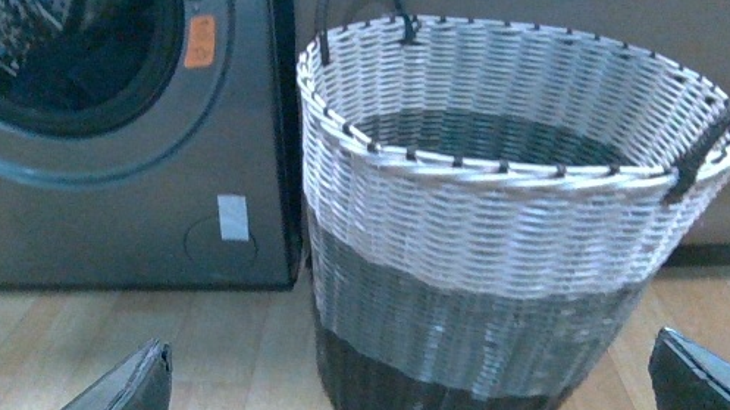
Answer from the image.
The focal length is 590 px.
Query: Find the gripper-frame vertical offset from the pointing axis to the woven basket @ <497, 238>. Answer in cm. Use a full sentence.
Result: In the gripper's own frame, the vertical correction needed to align with the woven basket @ <497, 238> is 18.4 cm down.
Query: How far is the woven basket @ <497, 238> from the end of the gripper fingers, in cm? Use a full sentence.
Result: The distance from the fingertips to the woven basket @ <497, 238> is 39.3 cm.
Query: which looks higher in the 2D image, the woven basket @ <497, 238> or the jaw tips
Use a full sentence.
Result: The woven basket @ <497, 238> is higher in the 2D image.
